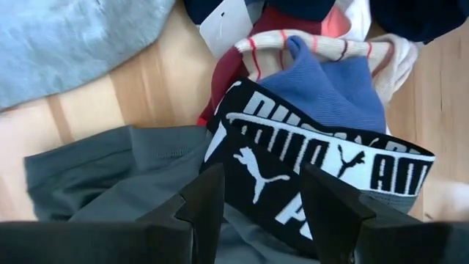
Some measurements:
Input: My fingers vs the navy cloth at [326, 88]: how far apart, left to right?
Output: right by 4.2cm
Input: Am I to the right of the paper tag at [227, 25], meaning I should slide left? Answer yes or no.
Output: yes
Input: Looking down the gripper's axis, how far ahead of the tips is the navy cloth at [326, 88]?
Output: 4.6cm
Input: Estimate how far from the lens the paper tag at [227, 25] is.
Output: 15.3cm
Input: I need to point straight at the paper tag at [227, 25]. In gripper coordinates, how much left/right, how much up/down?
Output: left by 1.8cm and up by 6.7cm
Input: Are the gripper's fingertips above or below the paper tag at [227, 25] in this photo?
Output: below
